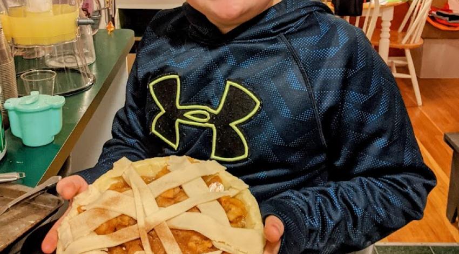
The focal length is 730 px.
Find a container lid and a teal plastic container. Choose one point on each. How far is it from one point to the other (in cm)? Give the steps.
Container lid: at (34, 102), depth ≈ 133.3 cm
Teal plastic container: at (35, 118), depth ≈ 133.9 cm
Offset across the image ≈ 2.8 cm
Depth offset = 133.9 - 133.3 = 0.6 cm
Straight-line distance = sqrt(offset across the image^2 + depth offset^2) = sqrt(2.8^2 + 0.6^2) = 2.9 cm
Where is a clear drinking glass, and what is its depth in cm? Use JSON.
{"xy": [39, 81], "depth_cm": 156.4}
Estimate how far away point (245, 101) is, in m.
1.262
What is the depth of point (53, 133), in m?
1.374
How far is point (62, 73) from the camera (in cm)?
173.0
